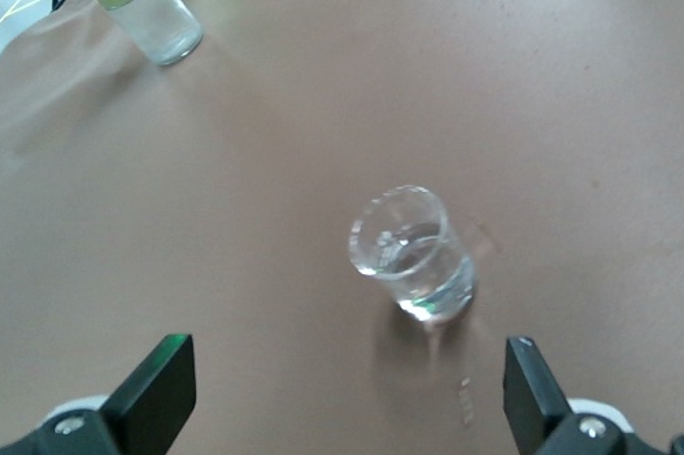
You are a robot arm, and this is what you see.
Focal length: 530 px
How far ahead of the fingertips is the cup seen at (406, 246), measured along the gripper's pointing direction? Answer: 12 centimetres
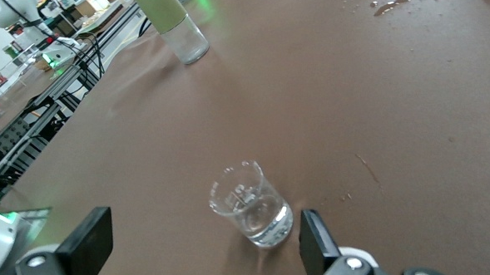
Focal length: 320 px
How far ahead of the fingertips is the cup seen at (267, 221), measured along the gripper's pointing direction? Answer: 9 centimetres
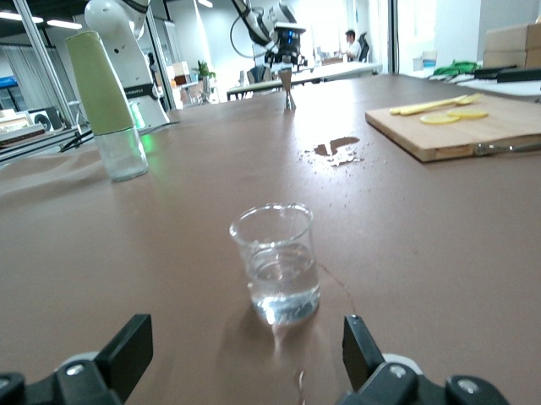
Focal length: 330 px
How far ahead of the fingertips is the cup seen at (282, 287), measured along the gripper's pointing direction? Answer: 3 centimetres
